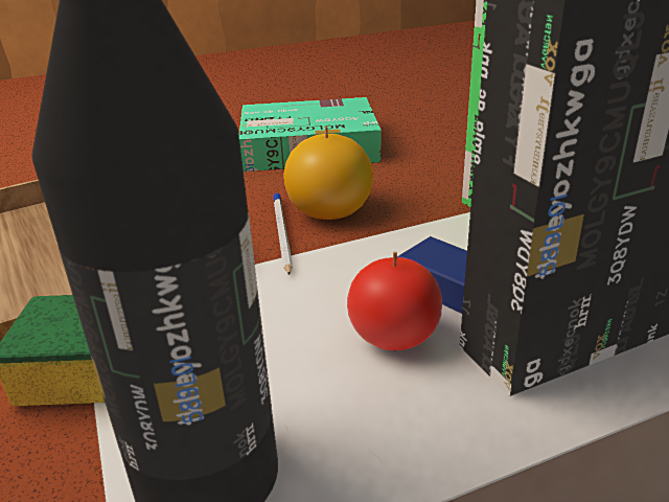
**What's the range from the camera to point (358, 110)?**
~28.9 in.

**How far away from the viewer does the pencil near (282, 233) sit?**
~21.4 in.

**Is the camera closer to point (291, 384) than to the box near (300, 122)?**
Yep.

**From the camera's point of view, which is nearer: point (176, 29) or point (575, 468)?**
Point (176, 29).

**How far is point (614, 257) from where the picture was taken?**
~13.9 in.

